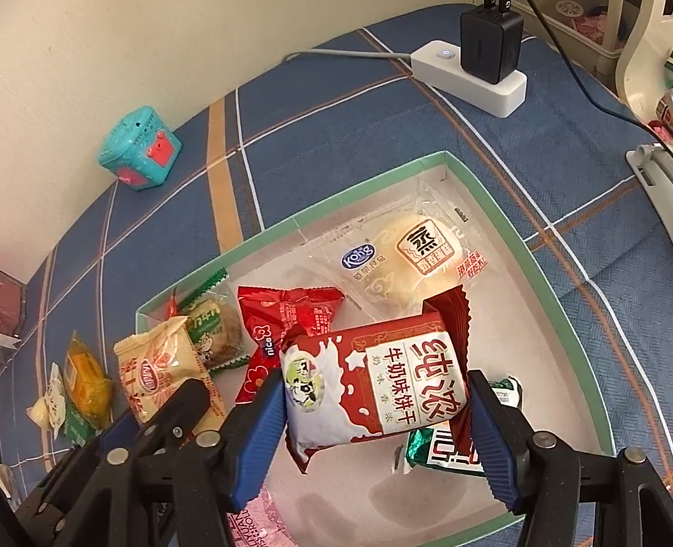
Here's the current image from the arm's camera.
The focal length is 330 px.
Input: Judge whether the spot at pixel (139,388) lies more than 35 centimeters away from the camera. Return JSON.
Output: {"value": false}
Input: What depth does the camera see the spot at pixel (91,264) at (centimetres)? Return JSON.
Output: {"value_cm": 36.7}
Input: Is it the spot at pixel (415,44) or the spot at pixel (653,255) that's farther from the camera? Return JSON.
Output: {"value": "spot at pixel (415,44)"}
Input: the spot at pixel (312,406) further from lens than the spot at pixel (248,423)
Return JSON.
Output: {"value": true}
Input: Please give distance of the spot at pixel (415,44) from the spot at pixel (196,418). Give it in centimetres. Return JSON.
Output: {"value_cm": 43.5}
